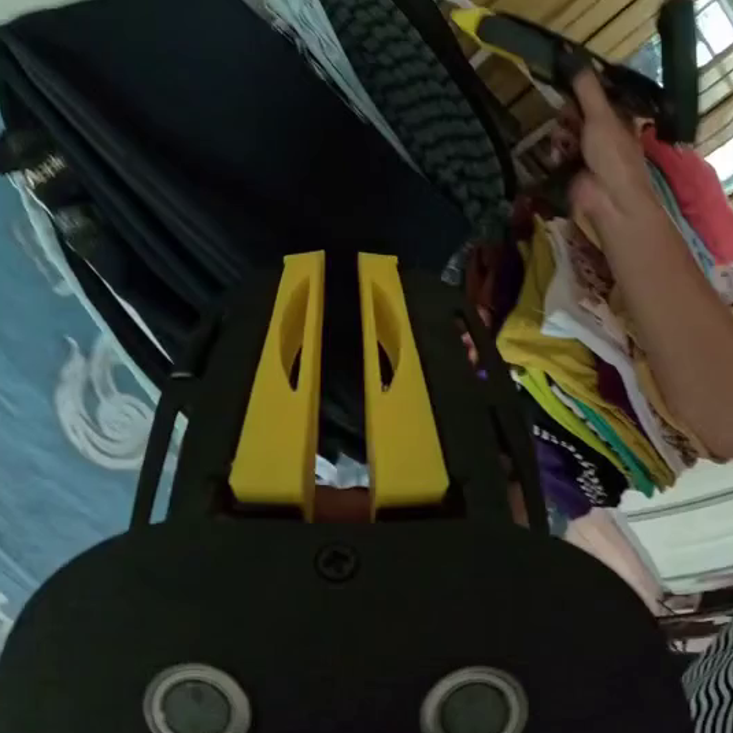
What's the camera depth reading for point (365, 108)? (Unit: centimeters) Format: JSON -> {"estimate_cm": 31.8}
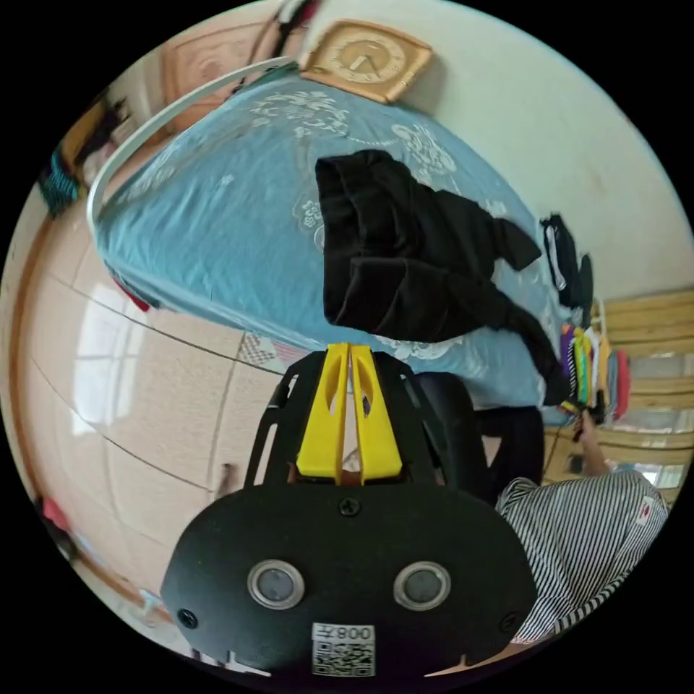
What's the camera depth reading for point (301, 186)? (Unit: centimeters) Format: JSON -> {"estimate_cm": 30.0}
